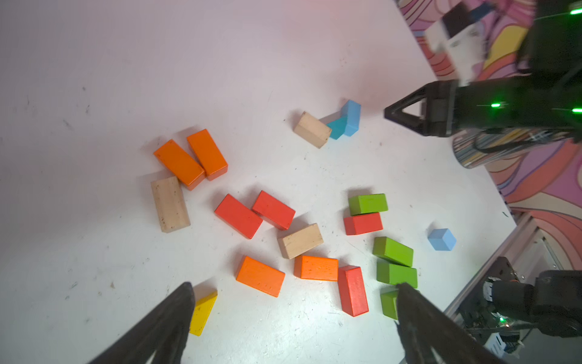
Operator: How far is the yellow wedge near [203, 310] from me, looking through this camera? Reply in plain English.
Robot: Around 0.232 meters.
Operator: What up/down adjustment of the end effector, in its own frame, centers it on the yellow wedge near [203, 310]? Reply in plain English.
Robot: Go 0.143 meters down.
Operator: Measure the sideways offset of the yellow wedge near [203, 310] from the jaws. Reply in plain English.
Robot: About 0.102 meters left, I think.
